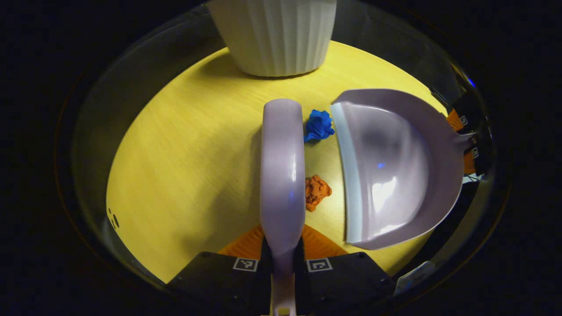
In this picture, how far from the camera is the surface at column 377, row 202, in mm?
139 mm.
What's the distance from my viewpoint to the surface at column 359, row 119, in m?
0.17 m.
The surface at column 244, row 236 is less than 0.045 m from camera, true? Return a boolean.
False
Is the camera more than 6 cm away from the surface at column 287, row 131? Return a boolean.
True
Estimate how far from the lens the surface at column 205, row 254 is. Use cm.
6 cm.
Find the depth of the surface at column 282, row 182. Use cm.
10 cm.
